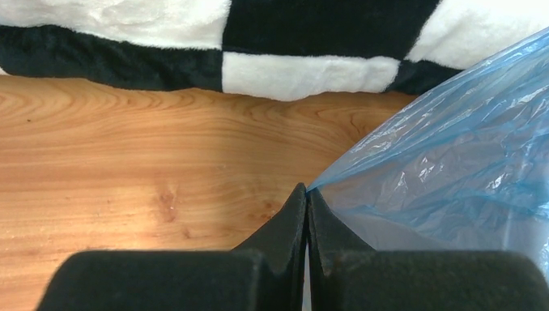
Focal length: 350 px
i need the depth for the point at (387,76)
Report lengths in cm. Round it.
29 cm
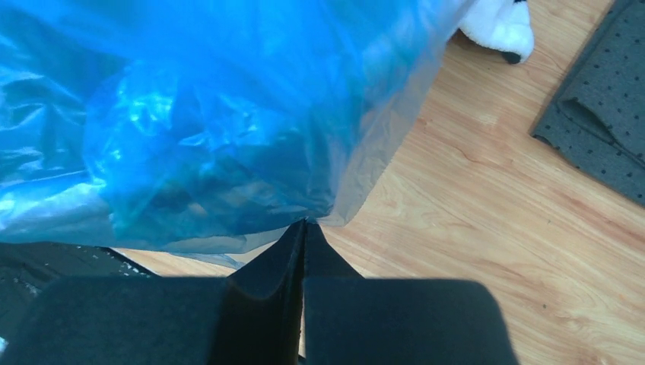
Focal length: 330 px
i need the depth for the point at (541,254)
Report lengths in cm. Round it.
32 cm
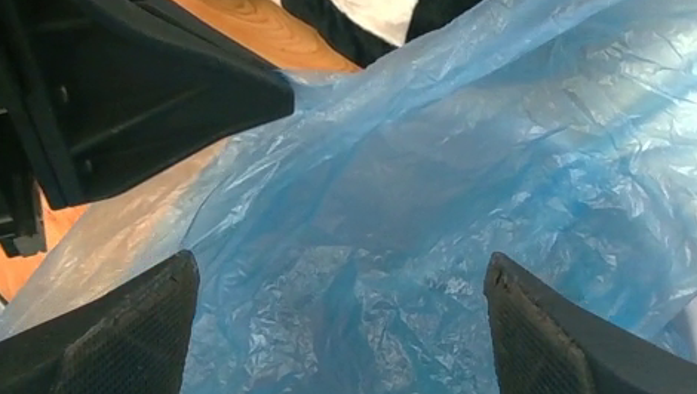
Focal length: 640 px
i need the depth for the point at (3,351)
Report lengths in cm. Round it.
9 cm
